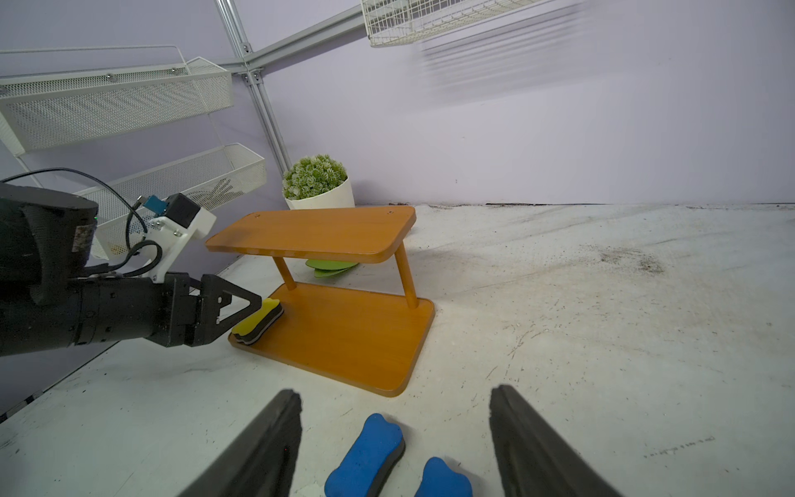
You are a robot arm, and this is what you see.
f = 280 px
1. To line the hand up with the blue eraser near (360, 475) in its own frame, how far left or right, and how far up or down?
The gripper should go 2.7 cm to the left and 16.7 cm down.
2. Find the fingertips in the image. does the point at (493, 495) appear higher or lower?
The point at (493, 495) is lower in the image.
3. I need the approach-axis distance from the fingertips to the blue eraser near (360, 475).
Still 6.0 cm.
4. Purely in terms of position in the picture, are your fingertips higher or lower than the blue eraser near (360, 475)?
In the picture, the fingertips appear higher than the blue eraser near (360, 475).
